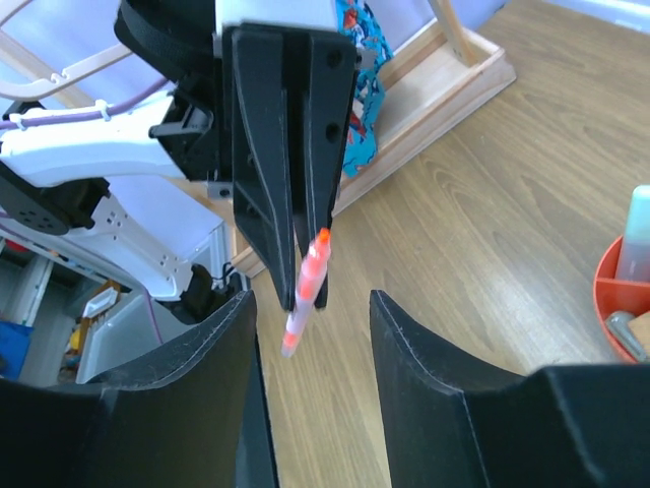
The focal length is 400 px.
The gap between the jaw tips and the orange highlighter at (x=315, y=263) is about 2 centimeters.
